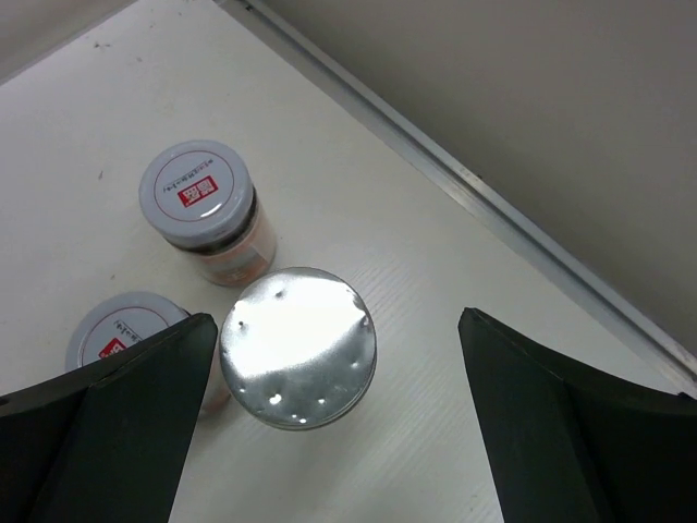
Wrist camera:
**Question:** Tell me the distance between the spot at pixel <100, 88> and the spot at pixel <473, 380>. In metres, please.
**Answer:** 0.402 metres

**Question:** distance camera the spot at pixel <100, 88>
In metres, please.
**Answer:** 0.374 metres

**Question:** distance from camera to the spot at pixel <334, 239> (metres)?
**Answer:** 0.328 metres

